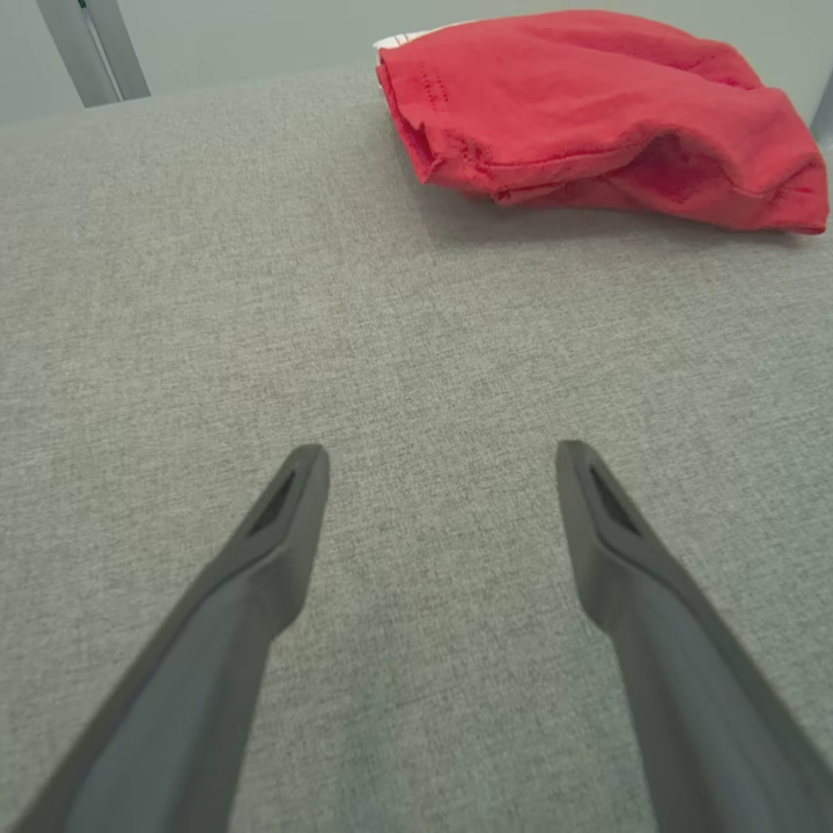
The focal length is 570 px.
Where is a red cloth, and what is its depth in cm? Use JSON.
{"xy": [566, 108], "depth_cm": 19.9}
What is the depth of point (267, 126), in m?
0.295
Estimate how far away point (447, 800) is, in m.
0.117
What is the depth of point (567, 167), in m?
0.192
